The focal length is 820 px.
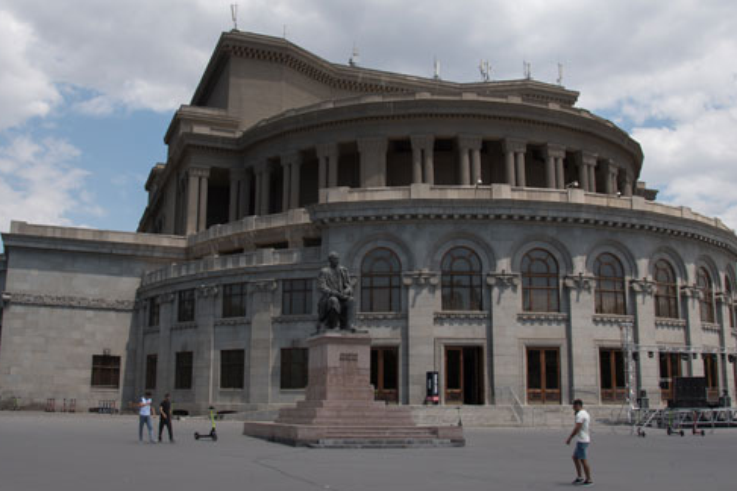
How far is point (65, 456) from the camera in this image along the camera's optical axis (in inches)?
722

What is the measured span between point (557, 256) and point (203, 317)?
19.3 meters

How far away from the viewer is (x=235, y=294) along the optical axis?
44.4 metres

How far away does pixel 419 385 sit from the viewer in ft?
128

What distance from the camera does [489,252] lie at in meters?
40.4

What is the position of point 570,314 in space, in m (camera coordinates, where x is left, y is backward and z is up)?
(-9.90, -40.41, -3.37)

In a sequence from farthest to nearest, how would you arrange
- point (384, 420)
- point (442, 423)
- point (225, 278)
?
point (225, 278), point (442, 423), point (384, 420)

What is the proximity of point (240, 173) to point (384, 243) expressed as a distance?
23135mm

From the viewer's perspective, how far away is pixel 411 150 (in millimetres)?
57136

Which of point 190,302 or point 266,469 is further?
point 190,302

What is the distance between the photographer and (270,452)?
806 inches

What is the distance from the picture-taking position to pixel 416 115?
5322cm

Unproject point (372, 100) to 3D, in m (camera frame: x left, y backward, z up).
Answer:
(-0.25, -52.95, 9.39)

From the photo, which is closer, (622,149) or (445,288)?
(445,288)

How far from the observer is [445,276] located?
132ft

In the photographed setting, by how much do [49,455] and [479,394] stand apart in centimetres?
2490

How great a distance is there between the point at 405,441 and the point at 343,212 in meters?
19.4

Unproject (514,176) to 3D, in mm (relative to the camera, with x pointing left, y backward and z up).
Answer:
(-9501, -53371, 4489)

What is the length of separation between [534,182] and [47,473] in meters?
48.8

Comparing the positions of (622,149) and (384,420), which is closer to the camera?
(384,420)

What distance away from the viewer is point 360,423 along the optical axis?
23682mm

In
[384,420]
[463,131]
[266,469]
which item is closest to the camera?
[266,469]

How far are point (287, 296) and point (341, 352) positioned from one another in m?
18.2
